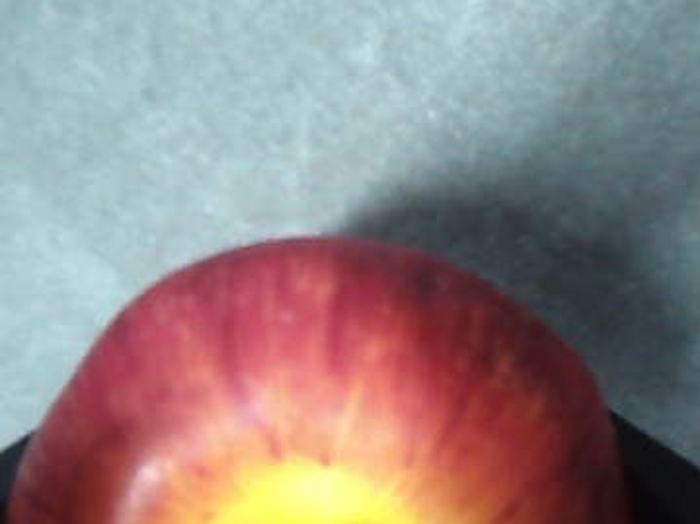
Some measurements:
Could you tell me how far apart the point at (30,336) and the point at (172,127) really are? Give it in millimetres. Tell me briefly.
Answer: Looks like 45 mm.
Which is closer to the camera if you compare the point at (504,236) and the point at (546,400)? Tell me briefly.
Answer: Looks like the point at (546,400).
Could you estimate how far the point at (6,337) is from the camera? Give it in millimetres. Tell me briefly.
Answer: 156 mm, roughly.
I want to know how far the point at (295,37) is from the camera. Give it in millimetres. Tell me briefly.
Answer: Approximately 150 mm.
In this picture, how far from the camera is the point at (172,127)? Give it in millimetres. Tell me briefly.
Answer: 153 mm, roughly.
